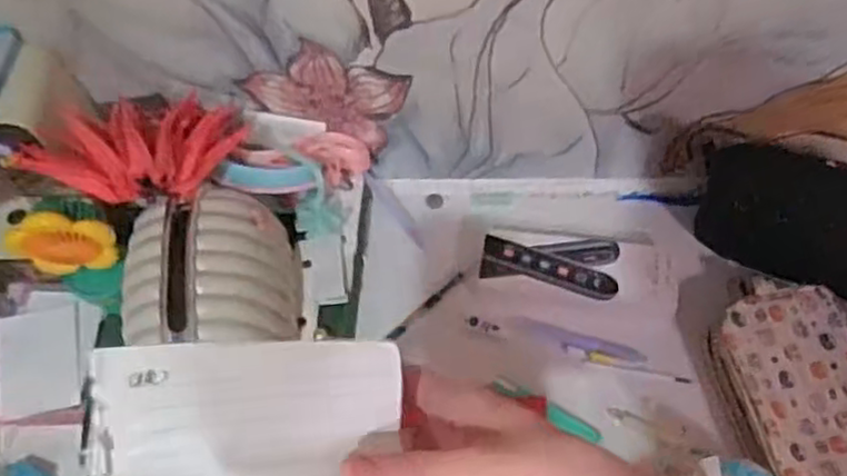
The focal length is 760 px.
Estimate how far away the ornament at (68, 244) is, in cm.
63.1
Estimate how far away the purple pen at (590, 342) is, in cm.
75.2
